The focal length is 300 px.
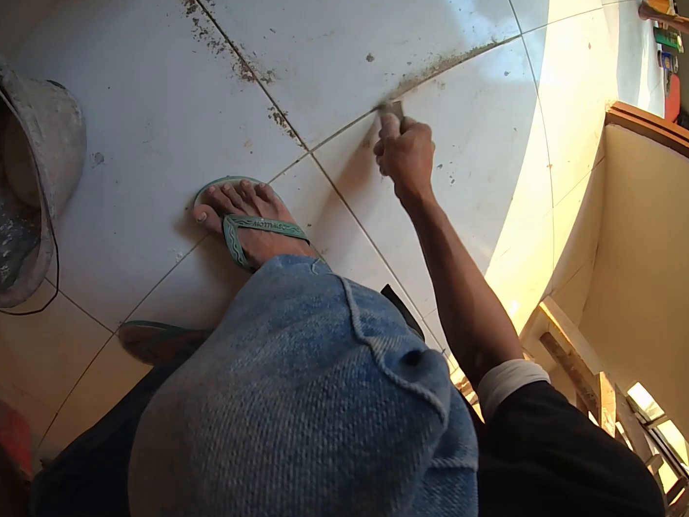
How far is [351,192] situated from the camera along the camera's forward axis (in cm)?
48.2

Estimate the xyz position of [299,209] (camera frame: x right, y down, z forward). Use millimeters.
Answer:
(-71, -77, 468)

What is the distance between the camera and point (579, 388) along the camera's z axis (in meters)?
0.943

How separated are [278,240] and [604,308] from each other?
2.010 meters

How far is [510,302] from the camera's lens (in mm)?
889

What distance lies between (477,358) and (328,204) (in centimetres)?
31.9

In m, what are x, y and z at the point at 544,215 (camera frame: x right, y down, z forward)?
(0.569, -0.125, 0.714)

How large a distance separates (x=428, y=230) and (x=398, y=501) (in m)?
0.331

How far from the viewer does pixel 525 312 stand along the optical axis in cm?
97.0

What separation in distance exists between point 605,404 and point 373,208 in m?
1.008

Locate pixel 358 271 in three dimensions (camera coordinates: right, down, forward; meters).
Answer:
(0.026, 0.024, 0.567)

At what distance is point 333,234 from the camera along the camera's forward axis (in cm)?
51.4

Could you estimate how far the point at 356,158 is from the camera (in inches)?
17.84

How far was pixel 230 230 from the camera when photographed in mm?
389

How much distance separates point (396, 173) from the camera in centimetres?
36.6

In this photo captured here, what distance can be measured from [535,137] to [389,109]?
406mm

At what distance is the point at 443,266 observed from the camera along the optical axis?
0.351 metres
